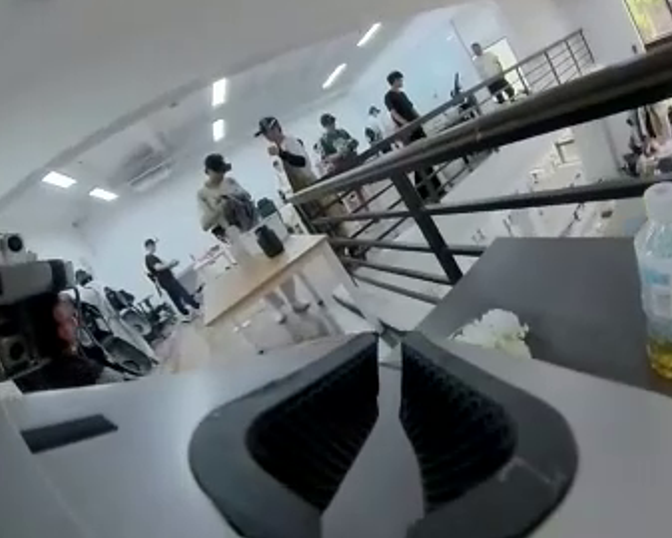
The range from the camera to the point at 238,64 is two hundred six centimetres.
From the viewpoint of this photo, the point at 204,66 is one hundred ninety-six centimetres away.
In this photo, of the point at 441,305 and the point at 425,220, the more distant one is the point at 425,220.
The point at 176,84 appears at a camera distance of one hundred ninety-two centimetres.
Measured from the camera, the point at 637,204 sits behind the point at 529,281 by three hundred twenty-eight centimetres.
